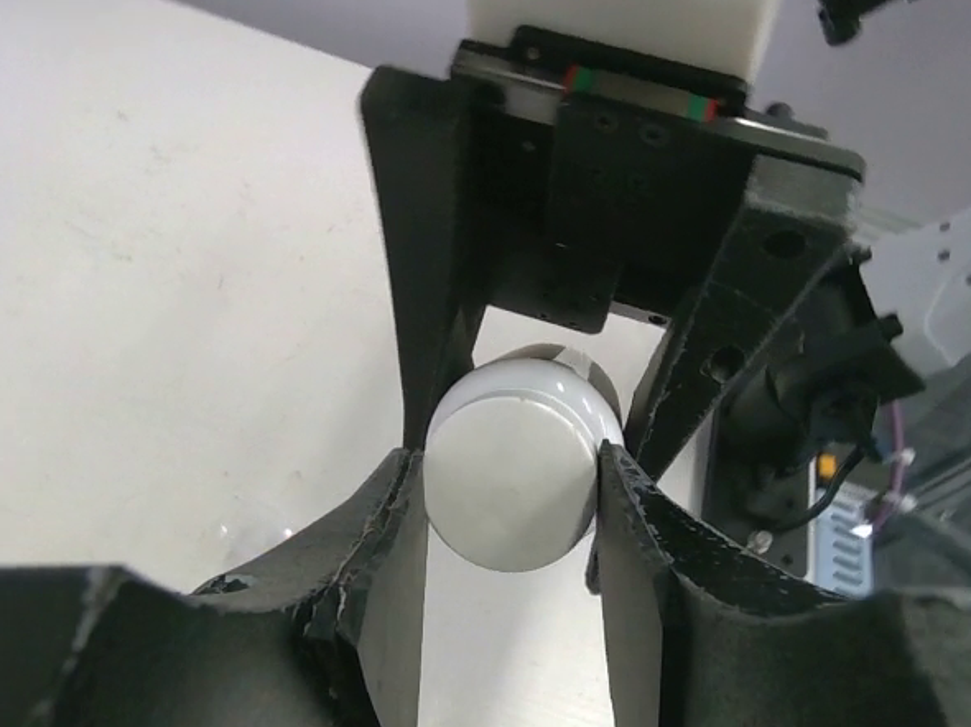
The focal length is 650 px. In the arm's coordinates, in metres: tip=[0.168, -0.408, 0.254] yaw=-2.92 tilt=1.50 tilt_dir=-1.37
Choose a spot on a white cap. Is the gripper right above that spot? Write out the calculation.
White cap: at (519, 430)
Spot straight below the gripper: (517, 461)
Error right in the image ≈ -0.001 m
Error up in the image ≈ -0.001 m
Image right, in the arm's axes = (cos(yaw), sin(yaw)) = (cos(-2.92), sin(-2.92)) = (-0.976, -0.220)
Image up, in the arm's axes = (-sin(yaw), cos(yaw)) = (0.220, -0.976)
Move = error right × image right + error up × image up = -0.001 × (-0.976, -0.220) + (-0.001) × (0.220, -0.976) = (0.001, 0.001) m
New position = tip + move = (0.168, -0.408) + (0.001, 0.001) = (0.169, -0.407) m
Distance to move = √(0.001² + 0.001²) = 0.001 m
Lined up (within 0.02 m)? 0.001 < 0.02, so yes
